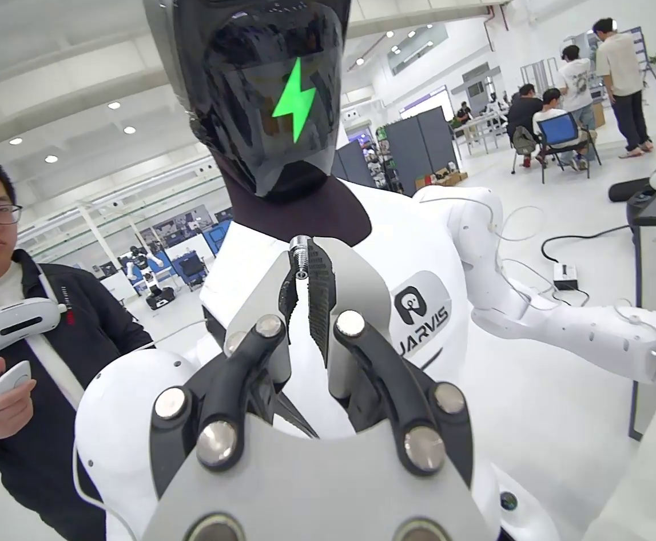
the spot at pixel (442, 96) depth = 18.3 ft
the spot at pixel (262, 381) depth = 0.3 ft
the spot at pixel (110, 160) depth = 15.5 ft
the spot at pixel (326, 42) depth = 0.7 ft
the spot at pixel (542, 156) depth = 9.2 ft
